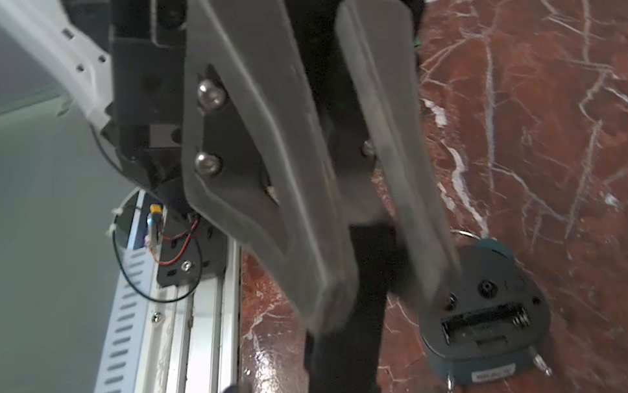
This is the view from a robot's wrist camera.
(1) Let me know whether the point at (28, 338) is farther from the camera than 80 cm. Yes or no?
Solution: No
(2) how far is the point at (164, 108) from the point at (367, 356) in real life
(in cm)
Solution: Approximately 9.3 cm.
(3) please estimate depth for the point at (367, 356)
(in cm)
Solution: I'd say 11.1 cm.
